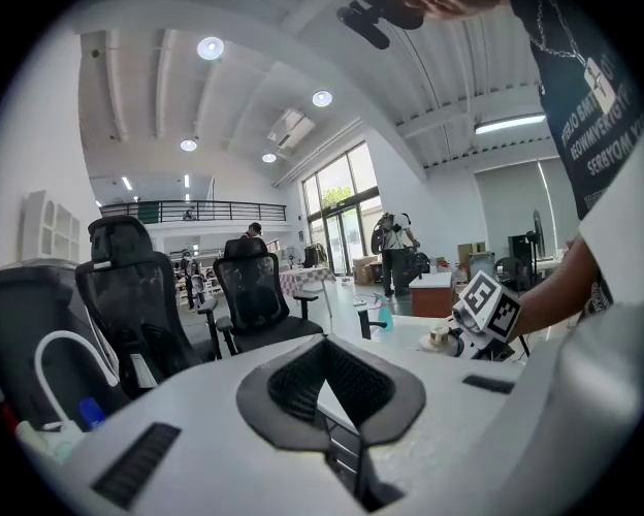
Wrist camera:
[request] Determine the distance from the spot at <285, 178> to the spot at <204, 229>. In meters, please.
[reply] 3.906 meters
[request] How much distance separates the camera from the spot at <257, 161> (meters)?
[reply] 6.254 meters
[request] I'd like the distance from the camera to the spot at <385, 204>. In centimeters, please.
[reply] 410.2 centimeters
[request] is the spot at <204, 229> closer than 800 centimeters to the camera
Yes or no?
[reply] yes
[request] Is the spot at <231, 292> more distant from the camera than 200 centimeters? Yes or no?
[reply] no
